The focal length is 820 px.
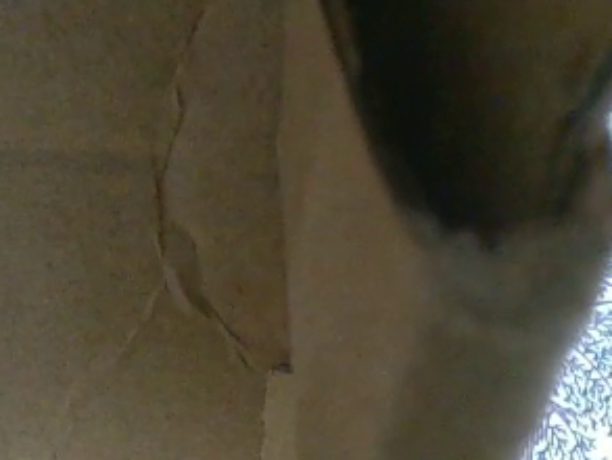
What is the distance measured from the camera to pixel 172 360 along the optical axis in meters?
0.10

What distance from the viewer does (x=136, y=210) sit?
84 millimetres

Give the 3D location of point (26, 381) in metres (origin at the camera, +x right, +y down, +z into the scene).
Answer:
(-0.033, 0.018, 0.095)

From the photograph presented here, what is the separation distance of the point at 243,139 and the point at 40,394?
0.04 meters

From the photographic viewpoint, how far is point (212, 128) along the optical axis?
8.0cm

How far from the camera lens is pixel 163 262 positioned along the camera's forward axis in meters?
0.09

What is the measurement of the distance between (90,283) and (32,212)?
0.033ft

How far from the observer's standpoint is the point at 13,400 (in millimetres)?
96

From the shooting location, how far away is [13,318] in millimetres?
91

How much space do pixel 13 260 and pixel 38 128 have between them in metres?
0.02

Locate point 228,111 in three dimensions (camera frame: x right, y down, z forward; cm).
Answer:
(-0.7, -1.1, 7.9)

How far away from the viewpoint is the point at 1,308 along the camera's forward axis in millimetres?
90

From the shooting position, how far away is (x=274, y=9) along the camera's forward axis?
7.4 centimetres

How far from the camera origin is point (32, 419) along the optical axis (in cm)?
9.8

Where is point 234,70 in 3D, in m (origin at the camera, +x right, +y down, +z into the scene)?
(-0.007, -0.015, 0.077)
